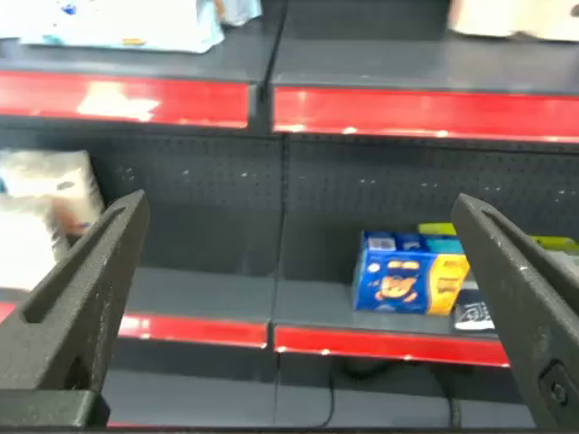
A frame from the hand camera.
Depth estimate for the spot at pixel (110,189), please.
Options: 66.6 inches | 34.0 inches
34.0 inches
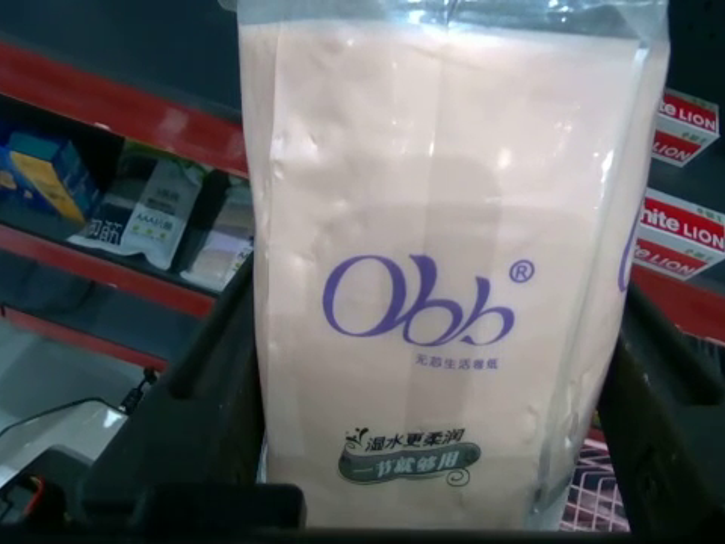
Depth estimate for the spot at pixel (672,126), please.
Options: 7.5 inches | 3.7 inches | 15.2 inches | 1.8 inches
15.2 inches
